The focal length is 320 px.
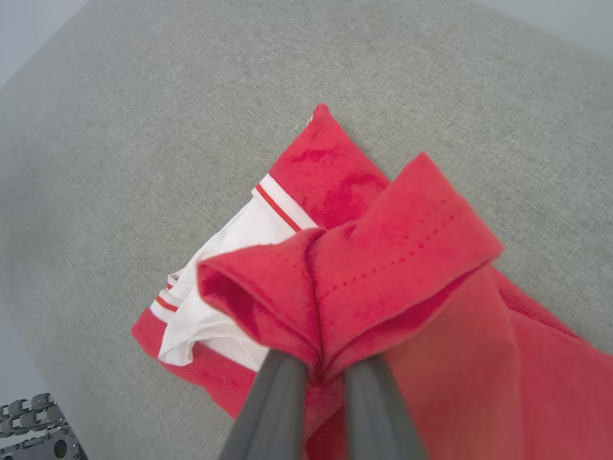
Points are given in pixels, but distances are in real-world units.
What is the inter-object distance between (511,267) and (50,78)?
49.3 centimetres

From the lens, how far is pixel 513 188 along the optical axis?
19.1 centimetres

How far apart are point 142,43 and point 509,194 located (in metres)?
0.373

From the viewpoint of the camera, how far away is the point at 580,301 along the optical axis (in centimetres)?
16.4

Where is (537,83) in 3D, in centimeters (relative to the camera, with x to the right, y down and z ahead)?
(16.8, -10.7, 21.7)

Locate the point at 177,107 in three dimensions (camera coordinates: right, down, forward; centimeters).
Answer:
(-11.3, -10.9, 28.3)

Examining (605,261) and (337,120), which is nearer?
(605,261)

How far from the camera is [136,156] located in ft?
0.912

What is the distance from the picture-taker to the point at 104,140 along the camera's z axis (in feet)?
0.975

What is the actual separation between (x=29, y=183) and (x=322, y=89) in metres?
0.306

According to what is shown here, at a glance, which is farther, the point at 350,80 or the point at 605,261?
the point at 350,80

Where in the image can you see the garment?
[398,255]

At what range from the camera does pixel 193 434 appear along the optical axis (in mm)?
205

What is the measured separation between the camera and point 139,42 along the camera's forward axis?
1.098ft

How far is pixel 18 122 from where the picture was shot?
35.5cm

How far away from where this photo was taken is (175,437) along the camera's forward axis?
0.685 ft

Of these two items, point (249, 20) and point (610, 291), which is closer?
point (610, 291)

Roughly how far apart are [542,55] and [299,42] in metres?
0.195
